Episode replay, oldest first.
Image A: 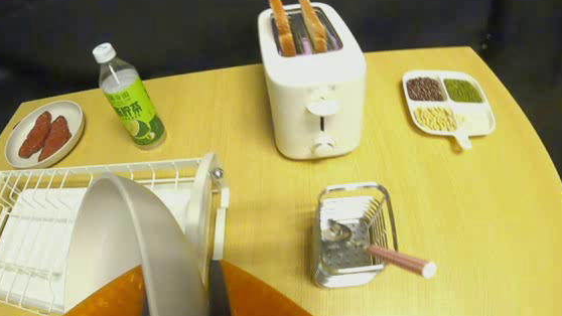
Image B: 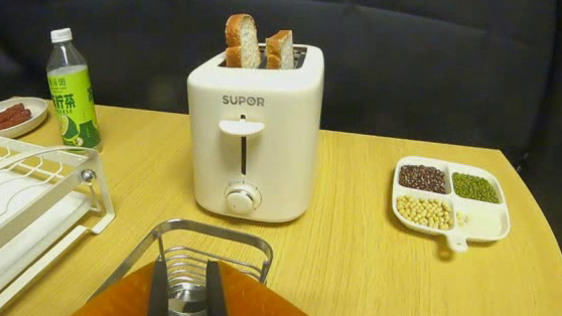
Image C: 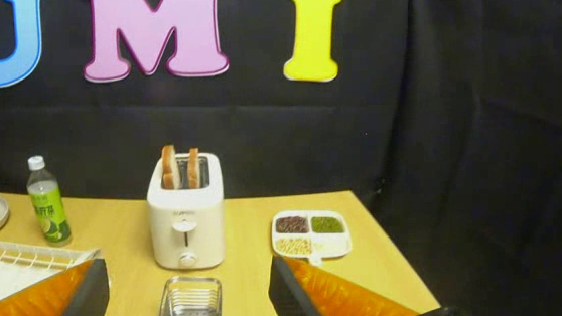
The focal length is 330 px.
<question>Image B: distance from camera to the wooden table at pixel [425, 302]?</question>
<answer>roughly 24.6 centimetres</answer>
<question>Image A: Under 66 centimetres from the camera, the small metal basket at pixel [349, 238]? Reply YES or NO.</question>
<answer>YES</answer>
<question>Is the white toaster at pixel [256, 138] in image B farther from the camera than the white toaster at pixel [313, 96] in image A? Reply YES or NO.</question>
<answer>NO</answer>
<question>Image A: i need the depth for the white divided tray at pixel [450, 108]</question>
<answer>roughly 50.2 centimetres</answer>
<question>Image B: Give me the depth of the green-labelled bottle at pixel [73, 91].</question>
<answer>roughly 37.3 centimetres</answer>
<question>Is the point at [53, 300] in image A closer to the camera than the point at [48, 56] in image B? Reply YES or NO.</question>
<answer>YES</answer>
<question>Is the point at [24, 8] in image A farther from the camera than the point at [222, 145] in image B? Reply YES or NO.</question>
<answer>YES</answer>
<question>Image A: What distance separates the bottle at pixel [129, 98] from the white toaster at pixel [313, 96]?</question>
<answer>roughly 26.4 centimetres</answer>
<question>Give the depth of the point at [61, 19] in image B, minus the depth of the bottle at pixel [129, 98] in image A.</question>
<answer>13.4 centimetres</answer>
